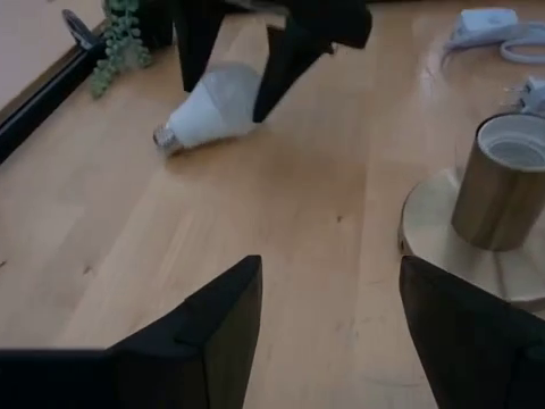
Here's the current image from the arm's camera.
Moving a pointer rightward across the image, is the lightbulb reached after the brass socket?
No.
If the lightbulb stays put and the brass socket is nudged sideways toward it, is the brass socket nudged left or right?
Left.
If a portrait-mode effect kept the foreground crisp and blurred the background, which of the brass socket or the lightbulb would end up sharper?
The brass socket.
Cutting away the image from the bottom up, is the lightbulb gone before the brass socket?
No.
